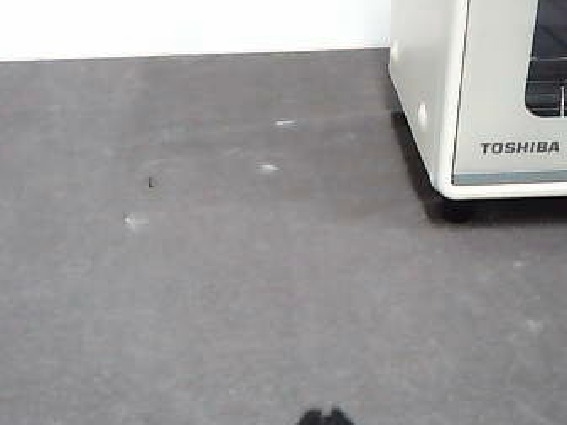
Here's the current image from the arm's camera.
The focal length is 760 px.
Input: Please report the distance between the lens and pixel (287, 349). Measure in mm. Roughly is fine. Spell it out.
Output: Three hundred thirty-two millimetres.
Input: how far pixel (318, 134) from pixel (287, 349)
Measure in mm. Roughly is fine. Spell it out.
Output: Two hundred forty-two millimetres.
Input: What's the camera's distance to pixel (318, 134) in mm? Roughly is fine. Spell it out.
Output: Five hundred forty-four millimetres.
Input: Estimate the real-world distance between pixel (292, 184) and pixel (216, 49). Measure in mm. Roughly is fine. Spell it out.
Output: Two hundred seventy-four millimetres.
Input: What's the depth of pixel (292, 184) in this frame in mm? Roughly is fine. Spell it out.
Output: Four hundred seventy-five millimetres.
